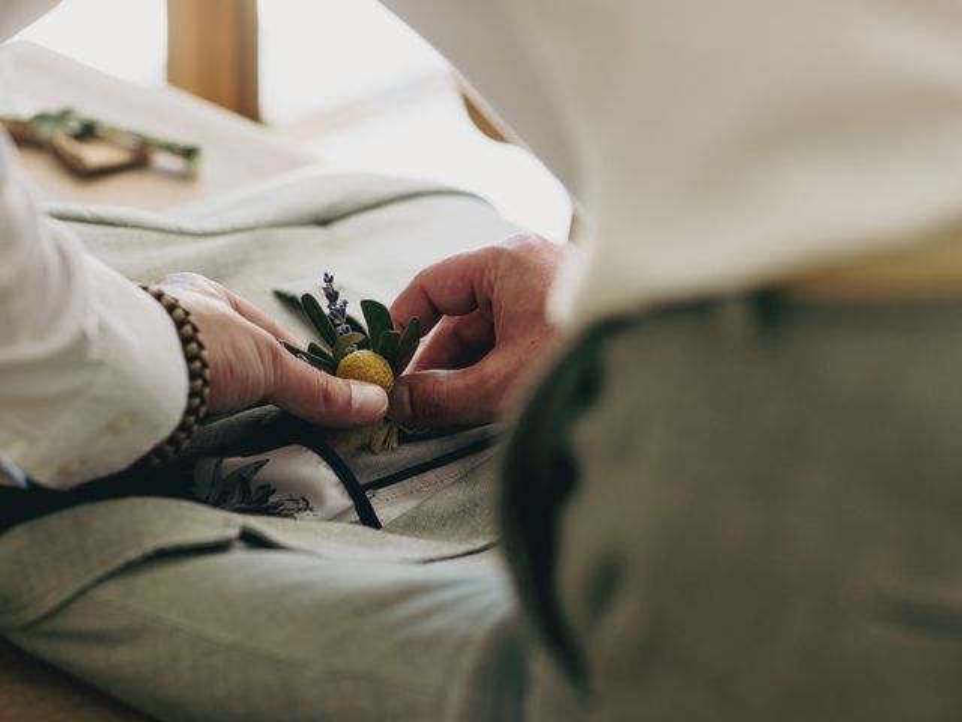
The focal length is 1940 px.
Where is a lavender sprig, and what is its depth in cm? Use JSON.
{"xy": [337, 310], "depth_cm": 92.3}
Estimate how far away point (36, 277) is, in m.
0.711
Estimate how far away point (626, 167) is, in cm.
61.1
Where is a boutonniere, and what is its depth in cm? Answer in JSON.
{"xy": [358, 355], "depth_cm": 87.5}
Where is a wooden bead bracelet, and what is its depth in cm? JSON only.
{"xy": [193, 379], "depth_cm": 76.9}
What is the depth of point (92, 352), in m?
0.723
